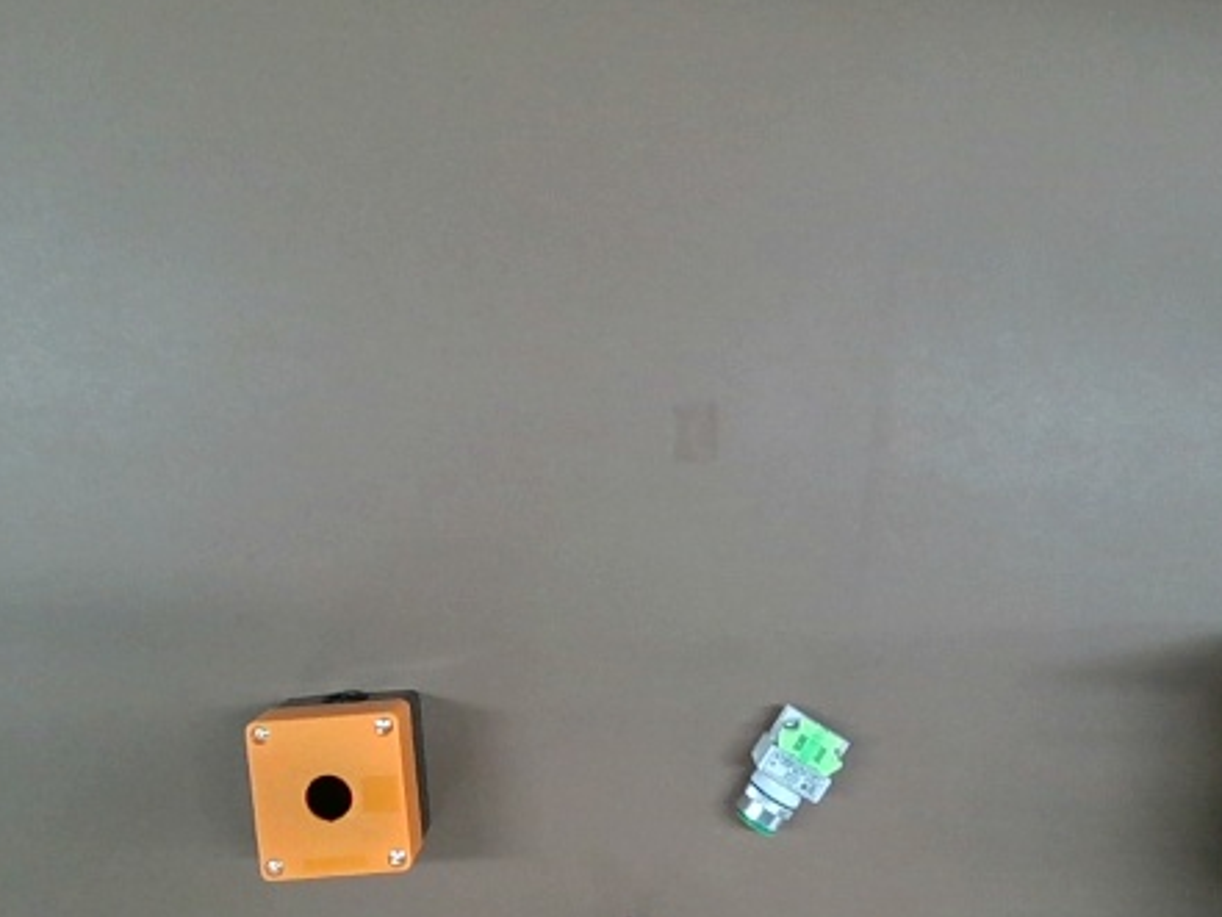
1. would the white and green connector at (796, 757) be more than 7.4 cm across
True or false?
false
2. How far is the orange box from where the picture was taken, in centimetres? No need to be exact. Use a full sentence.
Measured from the camera, the orange box is 51 cm away.
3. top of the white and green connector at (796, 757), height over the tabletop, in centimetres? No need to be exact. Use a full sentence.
Measured up from the tabletop, the highest point of the white and green connector at (796, 757) is at 3 cm.
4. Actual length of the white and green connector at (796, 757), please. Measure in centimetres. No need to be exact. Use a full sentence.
Measured along its longest side, the white and green connector at (796, 757) is about 6 cm.
